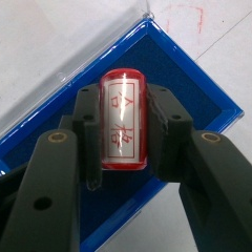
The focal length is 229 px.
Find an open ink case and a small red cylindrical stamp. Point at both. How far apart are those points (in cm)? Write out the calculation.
Open ink case: at (199, 100), depth ≈ 13.6 cm
Small red cylindrical stamp: at (123, 126), depth ≈ 10.4 cm
Difference in the image plane ≈ 5.1 cm
Depth difference = 13.6 − 10.4 = 3.2 cm
Total distance = √(difference in the image plane² + depth difference²) = √(5.1² + 3.2²) = 6.0 cm
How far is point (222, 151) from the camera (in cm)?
7.2
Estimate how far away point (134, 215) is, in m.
0.129
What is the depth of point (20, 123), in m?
0.132
